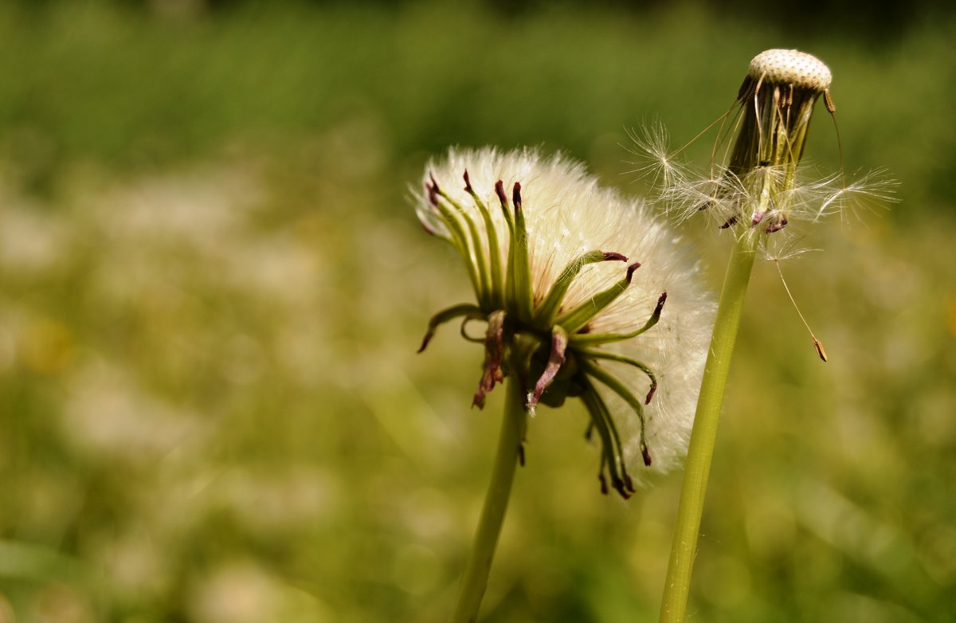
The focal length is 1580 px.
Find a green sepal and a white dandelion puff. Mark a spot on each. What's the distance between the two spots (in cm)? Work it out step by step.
Green sepal: at (491, 245), depth: about 15.9 cm
White dandelion puff: at (577, 297), depth: about 15.8 cm
Gap across the image: about 1.0 cm
Depth gap = 15.9 - 15.8 = 0.1 cm
Total distance = sqrt(gap across the image^2 + depth gap^2) = sqrt(1.0^2 + 0.1^2) = 1.0 cm
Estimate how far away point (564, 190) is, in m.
0.16
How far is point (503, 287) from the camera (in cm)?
15.9
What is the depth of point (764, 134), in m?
0.13
